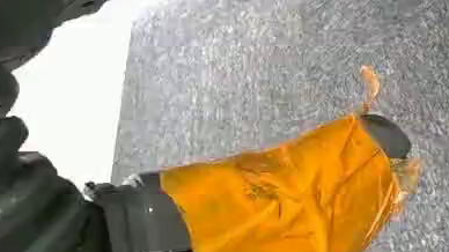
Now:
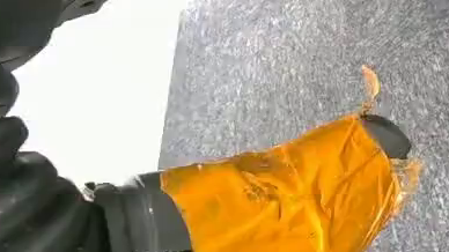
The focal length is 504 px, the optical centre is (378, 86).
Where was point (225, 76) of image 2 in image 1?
[180, 85]
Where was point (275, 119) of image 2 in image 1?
[232, 127]
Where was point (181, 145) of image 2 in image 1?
[135, 156]
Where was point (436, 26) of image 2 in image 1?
[389, 31]
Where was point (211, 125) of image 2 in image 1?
[166, 135]
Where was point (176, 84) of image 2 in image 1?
[129, 95]
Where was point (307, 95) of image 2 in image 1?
[263, 101]
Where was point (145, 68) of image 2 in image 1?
[96, 79]
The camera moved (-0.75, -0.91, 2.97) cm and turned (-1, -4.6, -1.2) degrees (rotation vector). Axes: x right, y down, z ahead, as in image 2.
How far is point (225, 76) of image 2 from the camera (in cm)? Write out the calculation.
In image 1: (180, 85)
Lens distortion: small
Without the rotation = (180, 85) rotated by (1, 4.6, 1.2) degrees = (225, 73)
Parallax in y = 73 - 76 = -3 px, too small to triangulate
Depth by eye ~ 145.8 cm
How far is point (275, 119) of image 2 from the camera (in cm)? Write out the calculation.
In image 1: (232, 127)
Lens distortion: small
Without the rotation = (232, 127) rotated by (1, 4.6, 1.2) degrees = (274, 115)
Parallax in y = 115 - 119 = -4 px, too small to triangulate
Depth by eye ~ 118.5 cm
